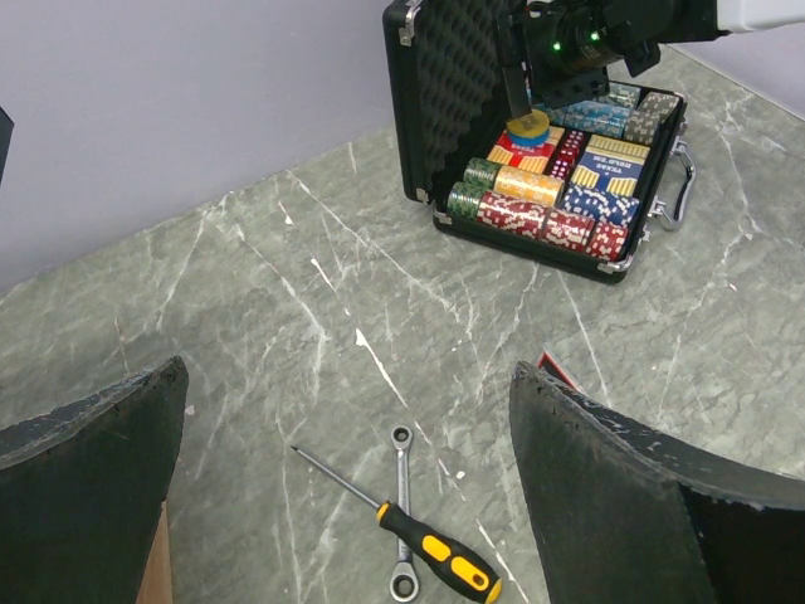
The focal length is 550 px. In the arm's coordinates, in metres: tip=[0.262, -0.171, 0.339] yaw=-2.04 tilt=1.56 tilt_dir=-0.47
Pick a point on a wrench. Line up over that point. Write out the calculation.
Wrench: pixel (403, 566)
Going straight down, the gripper lands at: (404, 598)
Error right in the image ~ -0.001 m
Error up in the image ~ 0.021 m
Image right, in the arm's axes = (cos(yaw), sin(yaw)) = (cos(-2.04), sin(-2.04)) = (-0.452, -0.892)
Image up, in the arm's axes = (-sin(yaw), cos(yaw)) = (0.892, -0.452)
Move = error right * image right + error up * image up = -0.001 * (-0.452, -0.892) + 0.021 * (0.892, -0.452) = (0.019, -0.009) m
Target = tip + move = (0.262, -0.171) + (0.019, -0.009) = (0.281, -0.180) m
Distance to move = sqrt(0.019**2 + (-0.009)**2) = 0.021 m
Lined up before moving (within 0.02 m)? 0.021 >= 0.02, so no
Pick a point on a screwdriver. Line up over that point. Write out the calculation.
Screwdriver: pixel (462, 569)
Going straight down, the gripper lands at: (404, 598)
Error right in the image ~ 0.043 m
Error up in the image ~ 0.013 m
Image right, in the arm's axes = (cos(yaw), sin(yaw)) = (cos(-2.04), sin(-2.04)) = (-0.452, -0.892)
Image up, in the arm's axes = (-sin(yaw), cos(yaw)) = (0.892, -0.452)
Move = error right * image right + error up * image up = 0.043 * (-0.452, -0.892) + 0.013 * (0.892, -0.452) = (-0.008, -0.044) m
Target = tip + move = (0.262, -0.171) + (-0.008, -0.044) = (0.254, -0.215) m
Distance to move = sqrt((-0.008)**2 + (-0.044)**2) = 0.045 m
Lined up before moving (within 0.02 m)? 0.045 >= 0.02, so no
